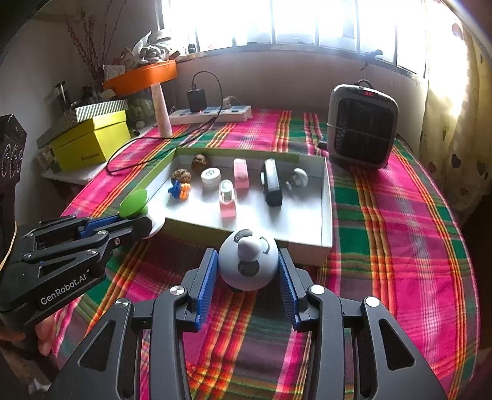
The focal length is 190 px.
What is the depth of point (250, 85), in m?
0.55
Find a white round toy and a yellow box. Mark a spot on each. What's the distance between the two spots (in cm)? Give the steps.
White round toy: pixel (248, 254), depth ~ 10.9 cm
Yellow box: pixel (93, 147), depth ~ 36.8 cm
Offset across the image ~ 44.8 cm
Depth offset = 36.8 - 10.9 = 25.9 cm
Total distance = sqrt(offset across the image**2 + depth offset**2) = sqrt(44.8**2 + 25.9**2) = 51.7 cm
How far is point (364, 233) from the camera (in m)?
0.19
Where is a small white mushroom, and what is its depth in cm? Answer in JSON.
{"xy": [299, 178], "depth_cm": 23.5}
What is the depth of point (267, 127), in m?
0.42
